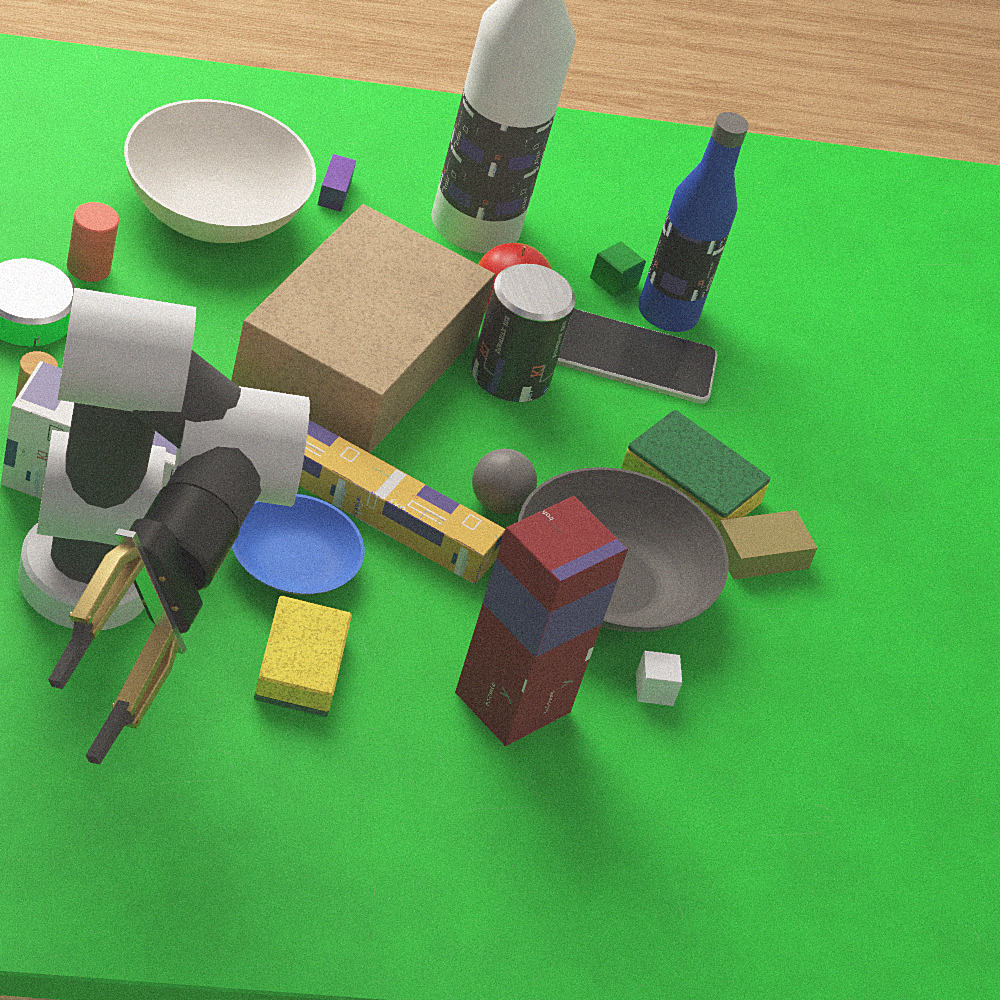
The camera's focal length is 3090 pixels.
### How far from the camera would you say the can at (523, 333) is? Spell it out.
Two hundred seventy-four centimetres

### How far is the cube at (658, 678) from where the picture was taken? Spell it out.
Two hundred fifty-six centimetres

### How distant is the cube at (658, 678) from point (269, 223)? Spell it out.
Fifty-eight centimetres

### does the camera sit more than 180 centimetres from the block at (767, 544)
Yes

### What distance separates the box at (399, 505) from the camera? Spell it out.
Two hundred sixty-three centimetres

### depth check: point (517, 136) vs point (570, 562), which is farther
Point (517, 136)

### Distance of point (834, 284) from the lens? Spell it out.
Three hundred two centimetres

